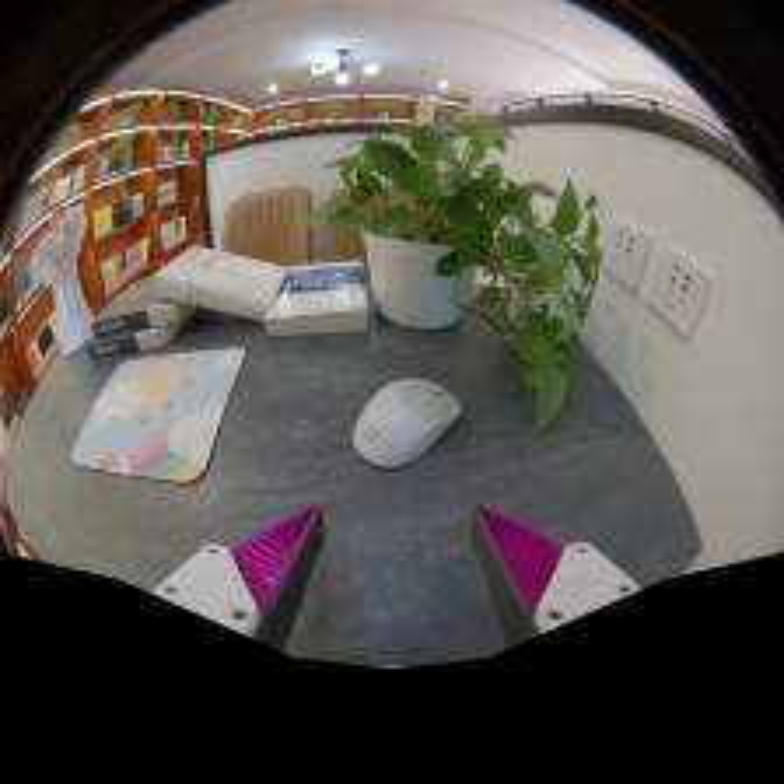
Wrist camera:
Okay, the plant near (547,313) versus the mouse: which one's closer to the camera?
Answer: mouse
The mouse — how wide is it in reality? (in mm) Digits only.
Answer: 62
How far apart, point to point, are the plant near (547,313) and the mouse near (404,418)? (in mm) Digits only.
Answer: 213
